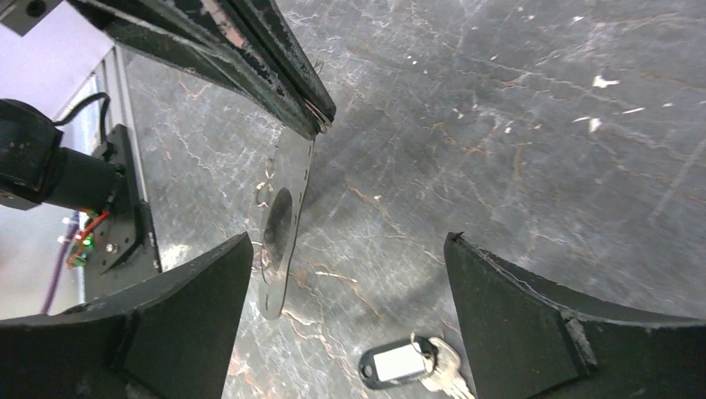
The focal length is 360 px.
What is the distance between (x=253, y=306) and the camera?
267 mm

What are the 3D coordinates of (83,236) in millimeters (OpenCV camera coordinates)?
(-298, 40, 397)

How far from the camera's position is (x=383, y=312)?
0.21 m

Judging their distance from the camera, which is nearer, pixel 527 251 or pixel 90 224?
pixel 527 251

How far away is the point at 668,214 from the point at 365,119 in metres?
0.18

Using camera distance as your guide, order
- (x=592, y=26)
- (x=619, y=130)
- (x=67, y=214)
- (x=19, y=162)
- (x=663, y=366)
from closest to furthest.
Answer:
(x=663, y=366) < (x=619, y=130) < (x=592, y=26) < (x=19, y=162) < (x=67, y=214)

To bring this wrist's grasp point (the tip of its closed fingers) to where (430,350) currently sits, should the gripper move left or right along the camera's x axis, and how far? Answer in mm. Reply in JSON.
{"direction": "right", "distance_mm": 44}

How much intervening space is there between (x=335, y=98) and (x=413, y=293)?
0.543 ft

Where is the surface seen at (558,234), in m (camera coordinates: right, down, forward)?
(0.104, 0.017, 0.180)

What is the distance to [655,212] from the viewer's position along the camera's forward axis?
0.532ft

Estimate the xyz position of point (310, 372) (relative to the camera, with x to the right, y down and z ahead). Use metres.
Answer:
(-0.025, 0.109, 0.226)

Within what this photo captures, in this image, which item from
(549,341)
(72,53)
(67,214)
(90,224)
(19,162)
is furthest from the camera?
(72,53)

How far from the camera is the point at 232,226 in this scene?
0.31m

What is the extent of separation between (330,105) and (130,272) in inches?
13.25

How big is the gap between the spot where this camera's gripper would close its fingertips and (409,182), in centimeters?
9.5

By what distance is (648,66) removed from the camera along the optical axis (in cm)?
18.1

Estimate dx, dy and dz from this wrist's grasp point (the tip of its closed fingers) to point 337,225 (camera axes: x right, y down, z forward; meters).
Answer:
(-0.008, 0.001, 0.101)

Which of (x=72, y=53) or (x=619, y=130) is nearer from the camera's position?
(x=619, y=130)

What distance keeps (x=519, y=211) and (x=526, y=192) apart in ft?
0.04

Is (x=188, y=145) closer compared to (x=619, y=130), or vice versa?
(x=619, y=130)

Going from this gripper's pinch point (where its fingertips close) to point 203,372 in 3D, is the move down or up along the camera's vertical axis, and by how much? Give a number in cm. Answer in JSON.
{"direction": "down", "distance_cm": 3.2}

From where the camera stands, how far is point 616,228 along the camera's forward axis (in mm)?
168

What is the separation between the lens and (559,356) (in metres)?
0.07

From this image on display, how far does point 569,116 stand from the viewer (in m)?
0.19

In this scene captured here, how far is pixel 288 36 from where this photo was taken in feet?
0.33

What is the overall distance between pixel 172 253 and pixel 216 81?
26.0 cm

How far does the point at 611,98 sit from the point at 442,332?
0.497 ft
